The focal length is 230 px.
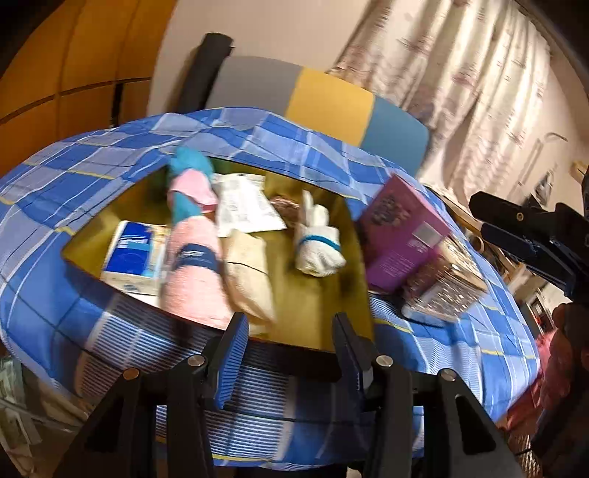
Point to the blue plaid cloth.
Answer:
(55, 191)

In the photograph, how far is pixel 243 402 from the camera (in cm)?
14.3

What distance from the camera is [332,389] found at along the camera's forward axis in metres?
0.170

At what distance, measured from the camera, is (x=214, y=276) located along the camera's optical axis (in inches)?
7.05

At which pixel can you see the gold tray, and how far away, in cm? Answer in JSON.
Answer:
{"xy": [324, 294], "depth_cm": 25.4}

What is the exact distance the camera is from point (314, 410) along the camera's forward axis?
6.02 inches

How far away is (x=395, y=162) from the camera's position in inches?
39.33

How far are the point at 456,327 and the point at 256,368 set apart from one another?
306 millimetres

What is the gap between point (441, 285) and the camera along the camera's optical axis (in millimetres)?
221

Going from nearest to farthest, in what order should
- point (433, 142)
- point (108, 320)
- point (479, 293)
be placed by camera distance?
point (108, 320) < point (479, 293) < point (433, 142)

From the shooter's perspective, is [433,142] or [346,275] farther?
[433,142]

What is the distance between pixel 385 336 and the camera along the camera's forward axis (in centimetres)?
21.4

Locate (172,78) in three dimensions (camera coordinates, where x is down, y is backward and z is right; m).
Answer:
(-1.072, -0.903, -0.699)

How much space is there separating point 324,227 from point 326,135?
783 mm

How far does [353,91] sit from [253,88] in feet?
1.553

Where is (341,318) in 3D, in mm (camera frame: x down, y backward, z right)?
(31, -107, 26)

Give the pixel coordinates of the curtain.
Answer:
[460, 74]

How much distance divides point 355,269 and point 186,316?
0.172 metres

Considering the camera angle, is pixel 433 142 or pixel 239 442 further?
pixel 433 142

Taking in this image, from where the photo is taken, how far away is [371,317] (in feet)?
0.570
